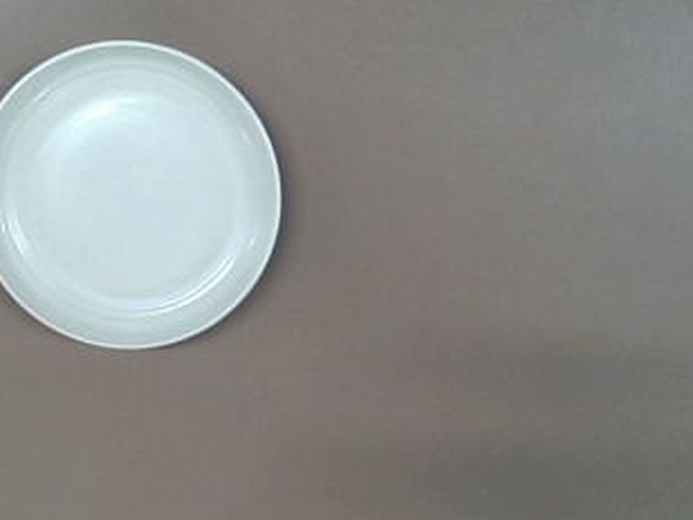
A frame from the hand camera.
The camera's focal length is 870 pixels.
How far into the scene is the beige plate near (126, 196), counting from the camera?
567 millimetres
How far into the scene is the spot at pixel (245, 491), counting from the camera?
614 millimetres
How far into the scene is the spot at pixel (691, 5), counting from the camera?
599 millimetres
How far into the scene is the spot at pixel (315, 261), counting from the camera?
594 millimetres
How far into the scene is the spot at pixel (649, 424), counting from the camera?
642 millimetres
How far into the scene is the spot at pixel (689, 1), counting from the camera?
599 millimetres
